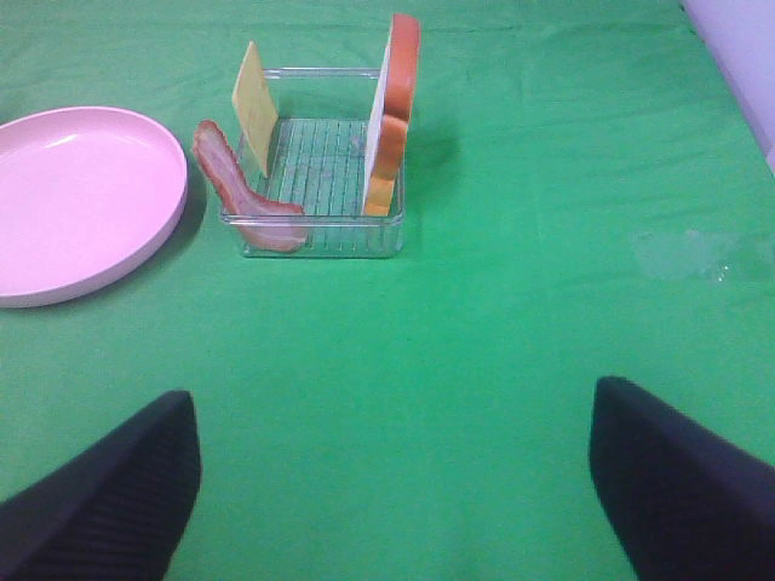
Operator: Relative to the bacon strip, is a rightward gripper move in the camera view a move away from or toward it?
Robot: away from
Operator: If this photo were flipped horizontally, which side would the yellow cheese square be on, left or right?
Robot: right
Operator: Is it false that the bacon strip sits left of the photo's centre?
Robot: no
